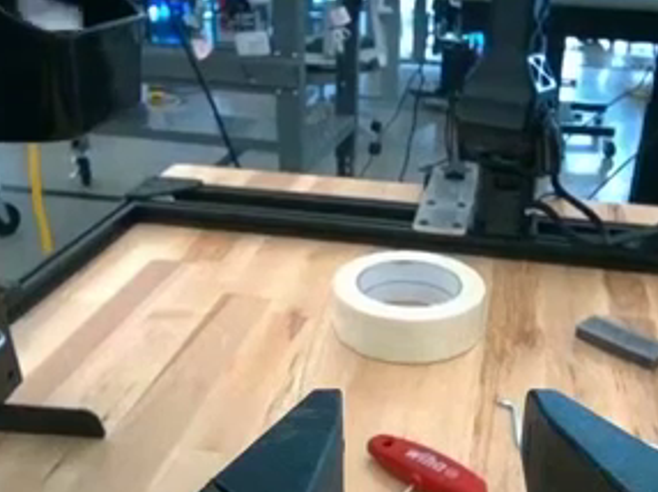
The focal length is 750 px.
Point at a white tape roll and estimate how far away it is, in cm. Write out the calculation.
Position in the image: (415, 329)
Opposite edges: (334, 306), (484, 306)
Apparent size = 484 - 334 = 150 px
Actual size ~ 11.0 cm
Distance = focal length * actual size / apparent size = 750 * 11.0 / 150 = 55.0 cm
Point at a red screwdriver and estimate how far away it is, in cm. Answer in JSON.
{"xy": [410, 460], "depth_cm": 42.7}
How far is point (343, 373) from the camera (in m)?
0.53
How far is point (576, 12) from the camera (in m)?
1.09
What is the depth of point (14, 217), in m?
2.78
